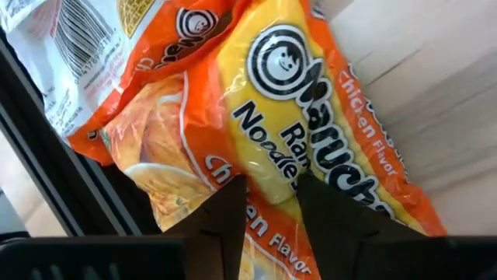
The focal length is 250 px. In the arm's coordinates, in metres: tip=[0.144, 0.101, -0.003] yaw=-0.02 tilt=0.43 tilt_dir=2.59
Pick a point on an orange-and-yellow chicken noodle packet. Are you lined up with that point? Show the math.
Orange-and-yellow chicken noodle packet: at (311, 133)
Where the gripper would land: (274, 186)
Error right in the picture ≈ 0.018 m
Error up in the picture ≈ 0.024 m
Picture right, in the arm's axes = (cos(yaw), sin(yaw)) = (cos(-0.02), sin(-0.02)) = (1.000, -0.020)
Picture up, in the arm's axes = (-sin(yaw), cos(yaw)) = (0.020, 1.000)
Move = error right · picture right + error up · picture up = 0.018 · (1.000, -0.020) + 0.024 · (0.020, 1.000) = (0.018, 0.024) m
Target = tip + move = (0.144, 0.101) + (0.018, 0.024) = (0.162, 0.125) m
Distance to move = √(0.018² + 0.024²) = 0.030 m
Lined up (within 0.02 m)? 0.030 ≥ 0.02, so no
